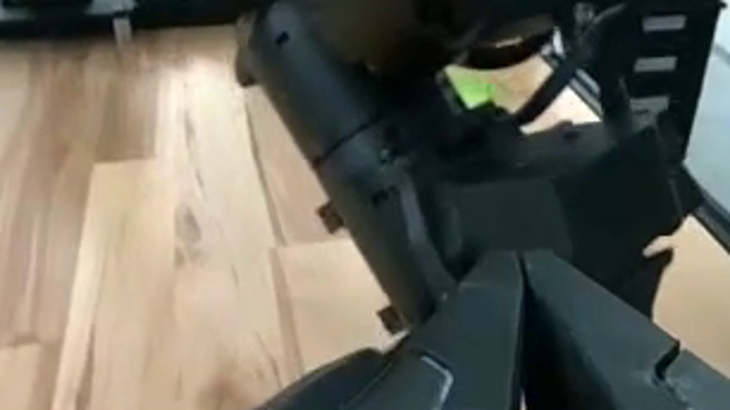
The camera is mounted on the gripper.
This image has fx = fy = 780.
[INFO] distance from camera to pixel (669, 351): 7.1 cm
[INFO] depth difference (pixel (256, 263) farther than pixel (478, 129)): 16.2 cm
[INFO] straight-line distance pixel (559, 194) to pixel (256, 263): 21.6 cm
[INFO] pixel (559, 194) vs pixel (113, 353) closest: pixel (559, 194)
[INFO] sensor-to-pixel (215, 406) distance: 31.8 cm
[INFO] measured distance pixel (113, 353) to pixel (215, 406): 5.6 cm
[INFO] depth at pixel (141, 272): 38.6 cm
